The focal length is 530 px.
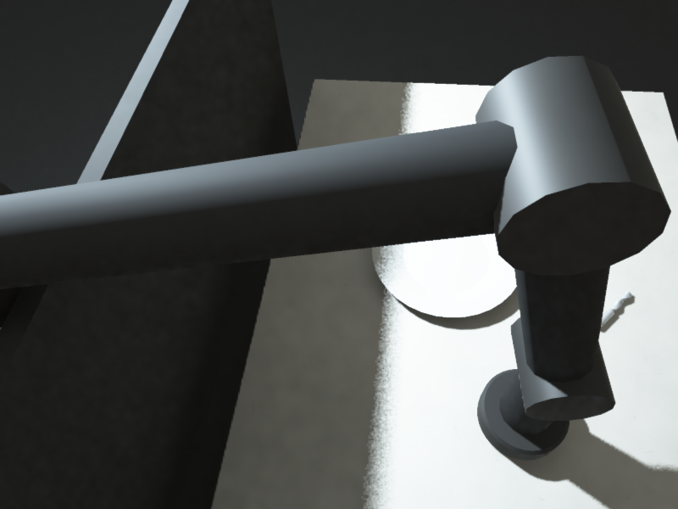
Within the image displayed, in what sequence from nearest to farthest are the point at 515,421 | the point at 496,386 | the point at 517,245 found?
the point at 517,245
the point at 515,421
the point at 496,386

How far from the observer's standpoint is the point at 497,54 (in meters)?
2.257

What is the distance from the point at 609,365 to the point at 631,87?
5.890ft

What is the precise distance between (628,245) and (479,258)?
538mm

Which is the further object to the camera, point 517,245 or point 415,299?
point 415,299

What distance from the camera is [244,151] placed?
864 millimetres

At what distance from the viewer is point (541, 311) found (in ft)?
1.236

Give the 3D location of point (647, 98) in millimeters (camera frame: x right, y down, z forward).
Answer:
(571, -288, 979)

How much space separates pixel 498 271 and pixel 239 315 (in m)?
0.433

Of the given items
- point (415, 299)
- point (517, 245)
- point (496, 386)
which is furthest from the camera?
point (415, 299)

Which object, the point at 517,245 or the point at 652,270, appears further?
the point at 652,270

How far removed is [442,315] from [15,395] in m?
0.522

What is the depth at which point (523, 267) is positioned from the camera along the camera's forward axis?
292mm

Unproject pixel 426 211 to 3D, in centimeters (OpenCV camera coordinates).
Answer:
(4.6, -2.2, 27.7)

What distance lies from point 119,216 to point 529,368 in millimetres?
393

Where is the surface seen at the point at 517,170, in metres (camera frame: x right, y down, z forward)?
(0.088, -0.042, 0.260)

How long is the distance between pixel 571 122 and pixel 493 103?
0.167ft

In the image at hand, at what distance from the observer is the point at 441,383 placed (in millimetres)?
708

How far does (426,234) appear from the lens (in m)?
0.290

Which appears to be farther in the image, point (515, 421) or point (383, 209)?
point (515, 421)

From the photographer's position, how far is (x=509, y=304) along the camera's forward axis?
766mm

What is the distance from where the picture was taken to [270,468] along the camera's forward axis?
66.1 centimetres

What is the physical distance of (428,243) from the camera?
2.713ft
